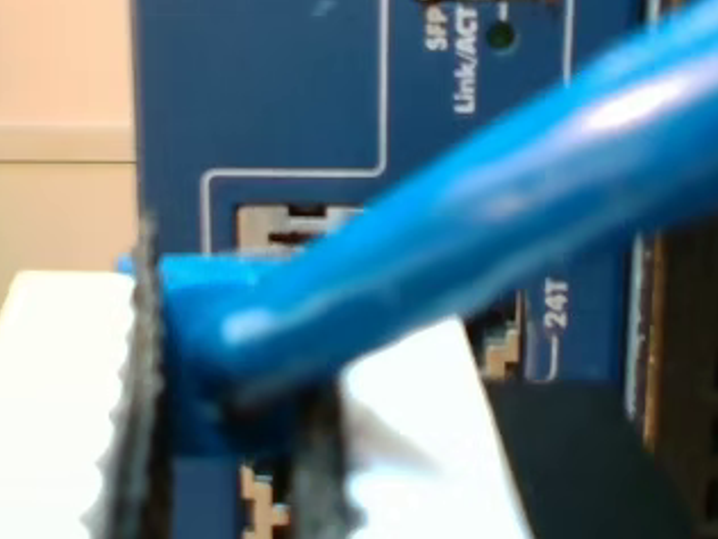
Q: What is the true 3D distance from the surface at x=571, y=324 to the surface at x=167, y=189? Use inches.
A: 1.5 in
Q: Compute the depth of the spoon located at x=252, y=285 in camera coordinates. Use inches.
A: no spoon visible
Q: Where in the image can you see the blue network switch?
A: x=278, y=7
